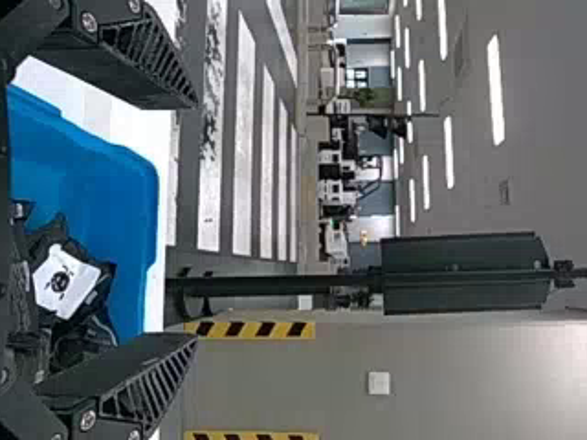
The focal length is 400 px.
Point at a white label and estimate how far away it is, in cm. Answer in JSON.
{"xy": [66, 279], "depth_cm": 39.1}
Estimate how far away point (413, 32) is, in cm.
719.8
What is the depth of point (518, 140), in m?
4.075
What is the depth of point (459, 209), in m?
6.410
